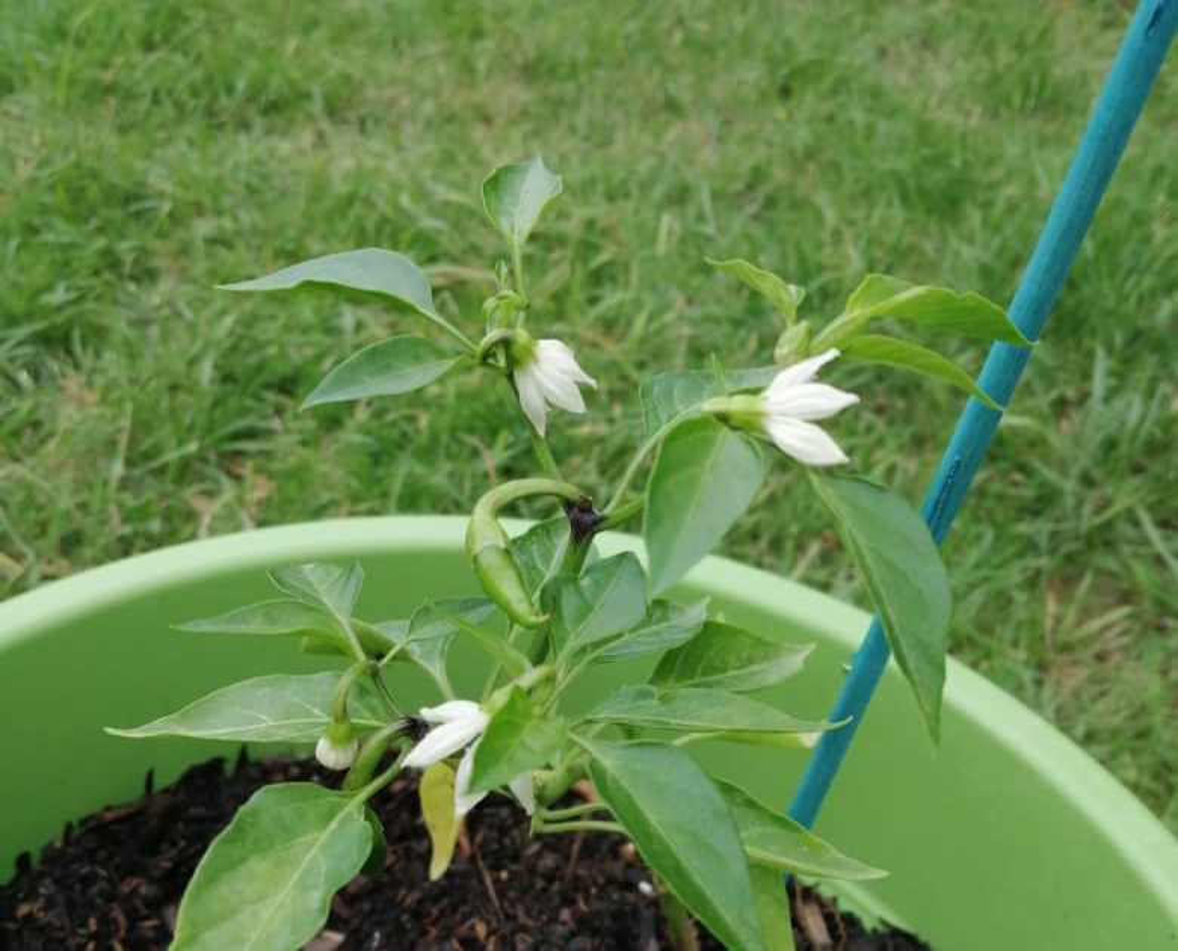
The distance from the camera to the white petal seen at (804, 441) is 31 cm.
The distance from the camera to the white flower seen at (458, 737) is 33 cm.
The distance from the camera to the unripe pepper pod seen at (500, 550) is 33 cm.
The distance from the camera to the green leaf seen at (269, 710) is 38 cm.
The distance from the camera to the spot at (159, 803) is 51 cm.
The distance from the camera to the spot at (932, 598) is 31 cm.
